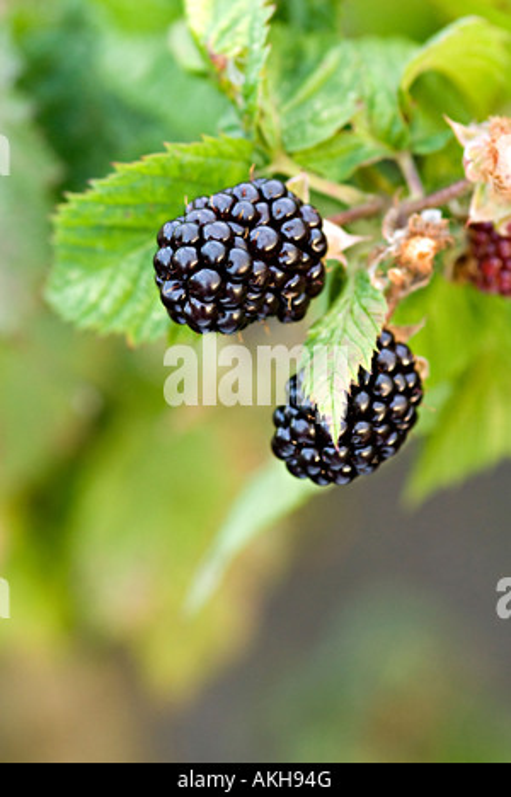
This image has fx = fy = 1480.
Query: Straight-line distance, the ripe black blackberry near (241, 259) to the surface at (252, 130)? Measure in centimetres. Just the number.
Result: 3.5
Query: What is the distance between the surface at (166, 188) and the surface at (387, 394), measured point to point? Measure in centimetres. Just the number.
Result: 4.9
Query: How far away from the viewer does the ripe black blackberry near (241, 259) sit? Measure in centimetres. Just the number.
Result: 20.5
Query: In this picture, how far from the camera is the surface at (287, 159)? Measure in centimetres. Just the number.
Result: 23.5
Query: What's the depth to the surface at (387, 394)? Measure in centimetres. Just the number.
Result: 21.4
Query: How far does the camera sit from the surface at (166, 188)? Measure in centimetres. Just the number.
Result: 23.0
